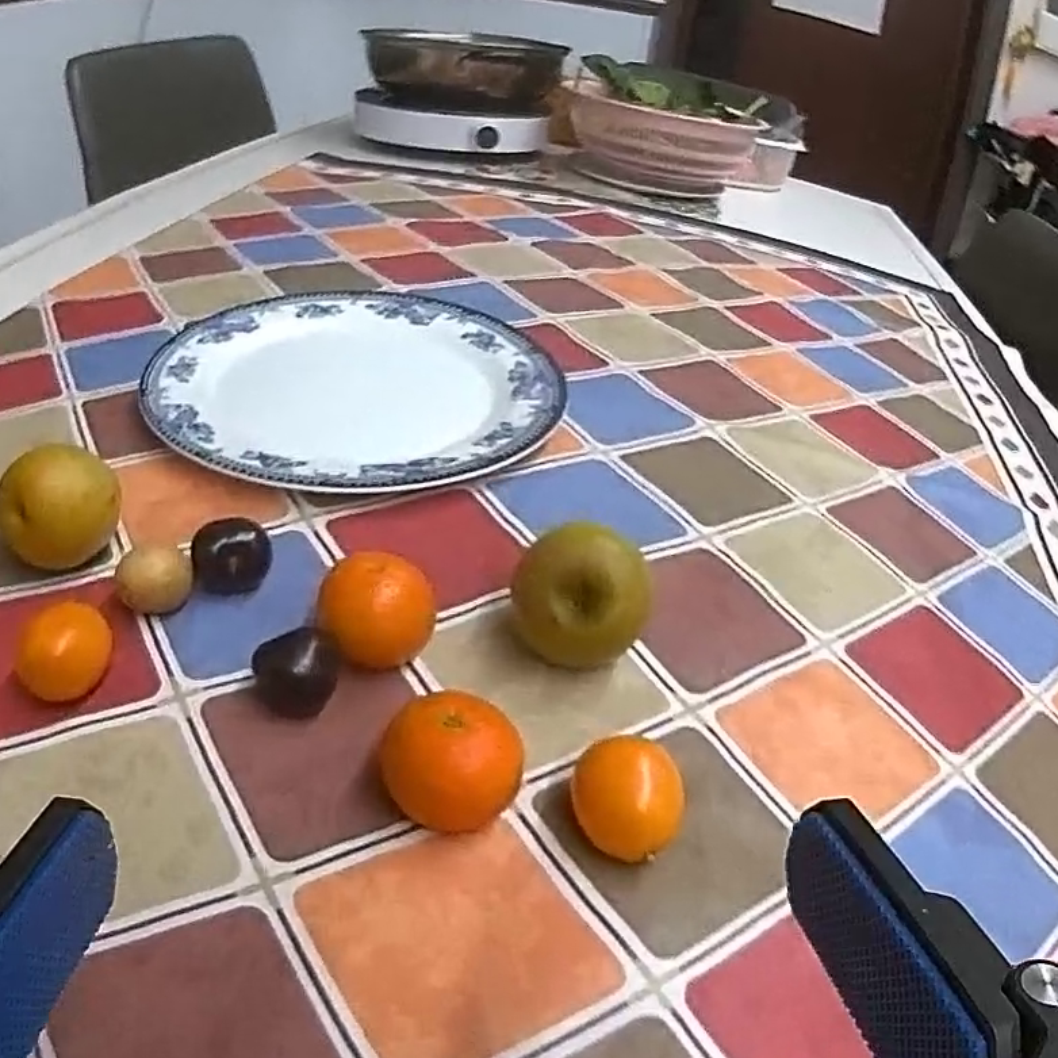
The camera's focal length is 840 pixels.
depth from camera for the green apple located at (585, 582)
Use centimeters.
26.9 cm

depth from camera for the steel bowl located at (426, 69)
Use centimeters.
85.5 cm

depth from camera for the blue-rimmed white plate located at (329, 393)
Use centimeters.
42.5 cm

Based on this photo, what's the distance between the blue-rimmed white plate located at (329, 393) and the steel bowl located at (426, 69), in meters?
0.649 m

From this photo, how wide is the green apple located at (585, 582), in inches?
1.8 in

